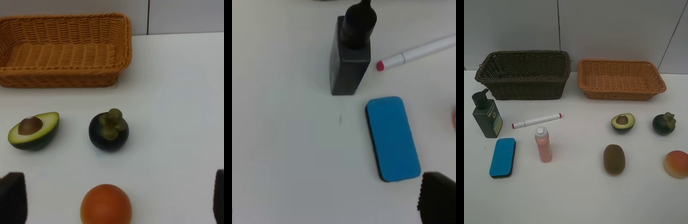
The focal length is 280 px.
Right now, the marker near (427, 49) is 38.9 cm from the gripper tips.
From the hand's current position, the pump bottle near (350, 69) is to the right.
